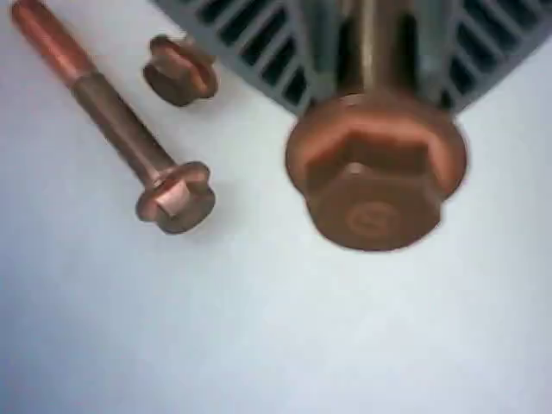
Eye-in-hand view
What's the depth to the surface at x=208, y=152 in millimetres? Just the number. -> 235
From where this photo was taken, how far away is the surface at x=115, y=15 in millimetres? Just the number. -> 219
Checking: how far is the surface at x=484, y=161 from my camera right now in millimetres? Just the number. -> 218
Work out how far the surface at x=223, y=183 is from the camera's viewpoint. (in millimetres) Just the number. -> 240
Could you estimate how far the surface at x=219, y=160 is from the camera in millimetres? Just the number. -> 236
What's the depth of the surface at x=462, y=222 in this frame in millimetres? Just the number. -> 229
How much distance separates the camera from the surface at x=532, y=115 in millimetres? Just the number. -> 208
